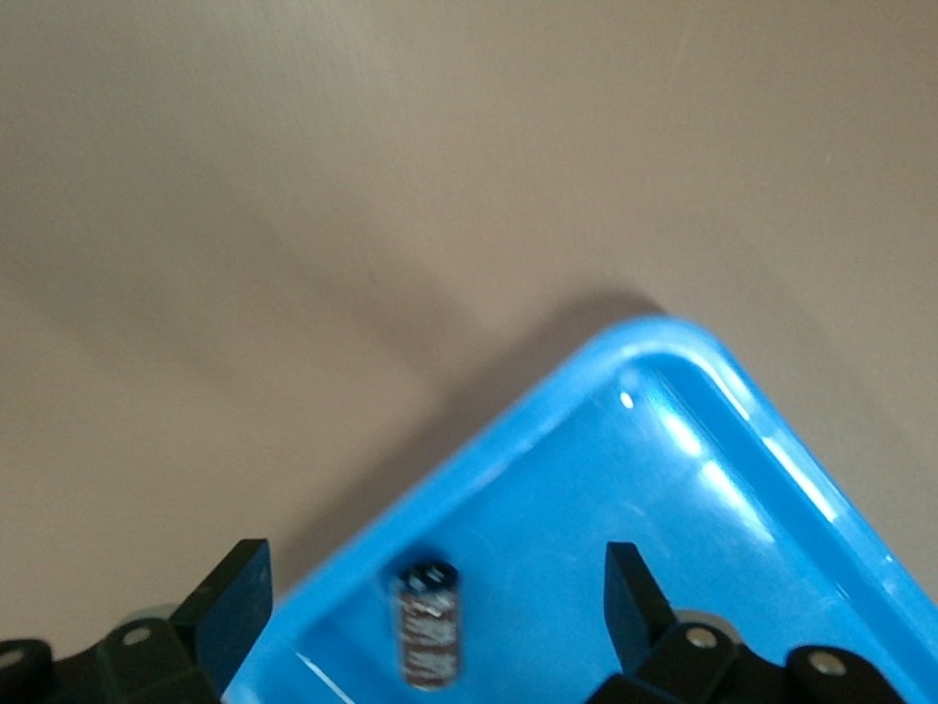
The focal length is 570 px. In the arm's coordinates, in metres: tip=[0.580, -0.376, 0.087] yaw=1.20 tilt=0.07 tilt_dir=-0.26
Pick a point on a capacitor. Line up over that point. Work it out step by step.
Capacitor: pixel (427, 624)
Going straight down, the gripper lands at: (446, 492)
Offset right in the picture ≈ -0.010 m
Offset up in the picture ≈ -0.057 m
Picture right, in the arm's axes = (cos(yaw), sin(yaw)) = (cos(1.20), sin(1.20)) = (0.362, 0.932)
Picture up, in the arm's axes = (-sin(yaw), cos(yaw)) = (-0.932, 0.362)
Move = offset right · picture right + offset up · picture up = -0.010 · (0.362, 0.932) + (-0.057) · (-0.932, 0.362) = (0.050, -0.030) m
Goal = tip + move = (0.580, -0.376) + (0.050, -0.030) = (0.630, -0.406) m
Distance to move = √(0.050² + (-0.030)²) = 0.058 m
Lined up before the move (within 0.02 m)? 0.058 ≥ 0.02, so no
